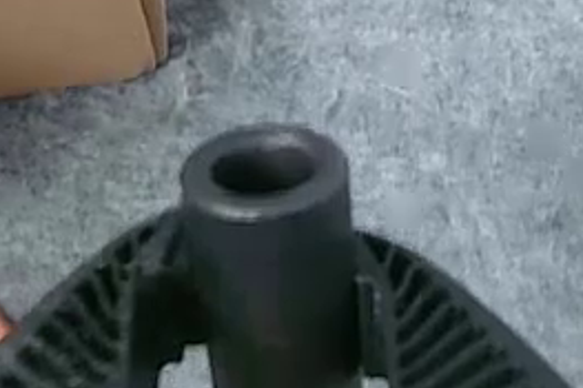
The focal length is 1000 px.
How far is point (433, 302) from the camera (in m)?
0.12
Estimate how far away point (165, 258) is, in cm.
12.2
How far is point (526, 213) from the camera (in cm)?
29.1
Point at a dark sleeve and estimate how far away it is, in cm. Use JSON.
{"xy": [269, 344], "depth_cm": 12.3}
